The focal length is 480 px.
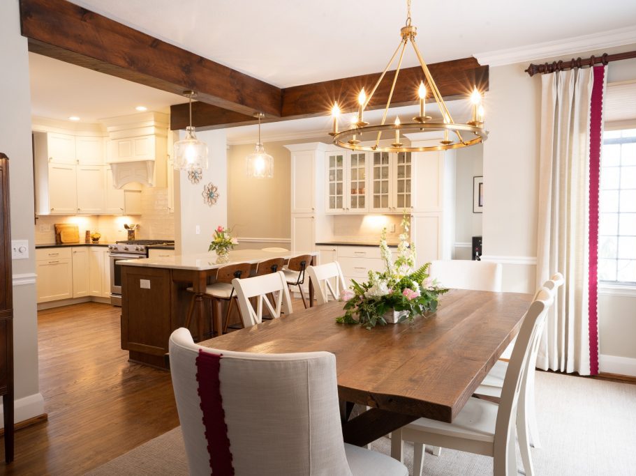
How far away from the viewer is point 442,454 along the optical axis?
2514mm

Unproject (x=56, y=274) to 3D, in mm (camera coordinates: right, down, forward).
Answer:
(-3523, 499, 6411)

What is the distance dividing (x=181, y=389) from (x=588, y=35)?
3.86 metres

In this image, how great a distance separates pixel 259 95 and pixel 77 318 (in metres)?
3.57

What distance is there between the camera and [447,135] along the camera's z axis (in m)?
2.75

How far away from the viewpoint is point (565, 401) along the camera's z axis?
3.24 metres

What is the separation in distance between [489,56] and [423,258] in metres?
3.03

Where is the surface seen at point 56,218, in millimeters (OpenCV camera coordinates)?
(-3741, -280, 6809)

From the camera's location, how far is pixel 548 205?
3.80 metres

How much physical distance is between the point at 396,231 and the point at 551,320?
3342 millimetres

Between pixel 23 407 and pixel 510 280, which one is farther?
pixel 510 280

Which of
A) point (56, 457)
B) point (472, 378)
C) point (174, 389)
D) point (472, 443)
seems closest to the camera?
point (174, 389)

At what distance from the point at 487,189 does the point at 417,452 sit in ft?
8.95

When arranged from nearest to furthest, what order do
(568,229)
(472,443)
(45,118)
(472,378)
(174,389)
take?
(174,389) < (472,378) < (472,443) < (568,229) < (45,118)

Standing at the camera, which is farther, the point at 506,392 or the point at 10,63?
the point at 10,63

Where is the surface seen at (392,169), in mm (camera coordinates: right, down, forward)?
(1046, -960, 6770)

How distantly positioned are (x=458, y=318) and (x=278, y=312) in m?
0.97

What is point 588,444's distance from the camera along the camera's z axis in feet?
8.64

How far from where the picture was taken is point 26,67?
2802 millimetres

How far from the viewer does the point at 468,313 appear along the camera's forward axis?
7.94 feet

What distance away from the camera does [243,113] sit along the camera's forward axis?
187 inches

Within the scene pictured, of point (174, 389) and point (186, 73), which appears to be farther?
point (186, 73)

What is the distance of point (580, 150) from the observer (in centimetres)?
373
